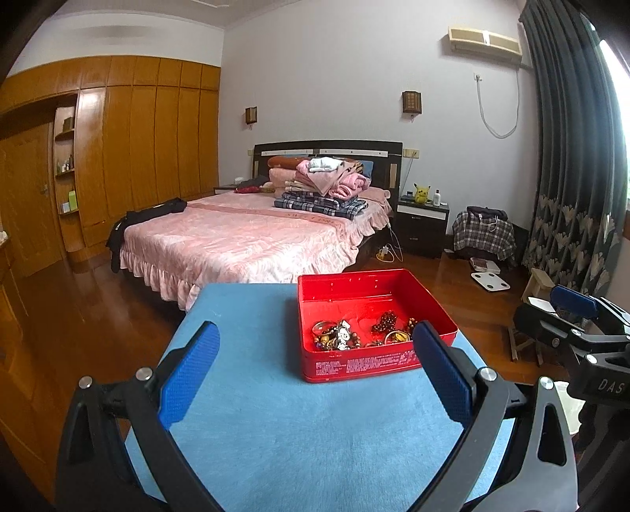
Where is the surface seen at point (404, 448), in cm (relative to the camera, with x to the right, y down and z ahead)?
(10.7, 23.0, 21.0)

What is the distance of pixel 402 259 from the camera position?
2025 millimetres

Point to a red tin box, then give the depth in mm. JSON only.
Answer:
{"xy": [365, 364], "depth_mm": 312}

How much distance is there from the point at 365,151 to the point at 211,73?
2790mm

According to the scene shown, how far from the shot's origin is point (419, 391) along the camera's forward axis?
0.964ft

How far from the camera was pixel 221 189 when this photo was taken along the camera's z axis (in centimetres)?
312.0

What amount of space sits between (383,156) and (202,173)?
2616mm

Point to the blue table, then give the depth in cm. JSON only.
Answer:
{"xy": [275, 425], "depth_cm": 25.1}

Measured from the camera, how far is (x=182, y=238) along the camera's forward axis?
41.00 inches

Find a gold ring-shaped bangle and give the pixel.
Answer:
(393,336)

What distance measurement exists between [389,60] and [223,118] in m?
2.557

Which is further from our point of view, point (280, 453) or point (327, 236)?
point (327, 236)

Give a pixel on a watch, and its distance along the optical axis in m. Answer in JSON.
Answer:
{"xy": [343, 339], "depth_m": 0.386}

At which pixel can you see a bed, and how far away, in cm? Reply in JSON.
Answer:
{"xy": [244, 236], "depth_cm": 107.4}

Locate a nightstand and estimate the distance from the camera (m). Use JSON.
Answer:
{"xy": [423, 220], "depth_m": 1.952}

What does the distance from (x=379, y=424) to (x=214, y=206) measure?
187.7 cm

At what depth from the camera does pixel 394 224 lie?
2092mm

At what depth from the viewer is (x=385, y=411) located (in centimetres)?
26.8

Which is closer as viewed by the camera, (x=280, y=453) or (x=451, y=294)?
(x=280, y=453)

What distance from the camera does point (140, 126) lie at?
208.7 cm

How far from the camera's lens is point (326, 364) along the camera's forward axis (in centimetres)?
30.4

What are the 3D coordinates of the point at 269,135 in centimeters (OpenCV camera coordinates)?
(-62.3, -161.2, 285.3)

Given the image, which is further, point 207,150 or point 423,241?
point 207,150
